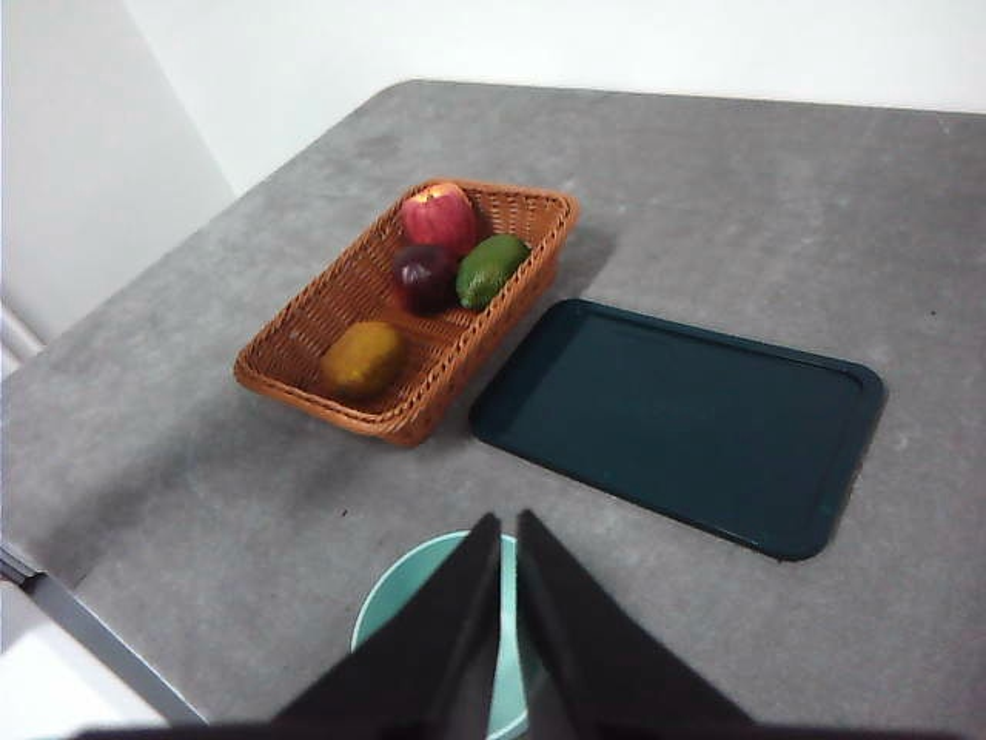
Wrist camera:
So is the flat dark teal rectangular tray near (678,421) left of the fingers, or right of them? right
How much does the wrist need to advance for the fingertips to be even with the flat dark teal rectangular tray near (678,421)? approximately 13.7in
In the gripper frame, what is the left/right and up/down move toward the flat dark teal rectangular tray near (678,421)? right 4.9in, then down 5.7in
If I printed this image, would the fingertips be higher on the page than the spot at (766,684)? yes
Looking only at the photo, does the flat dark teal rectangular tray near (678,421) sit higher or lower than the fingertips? higher
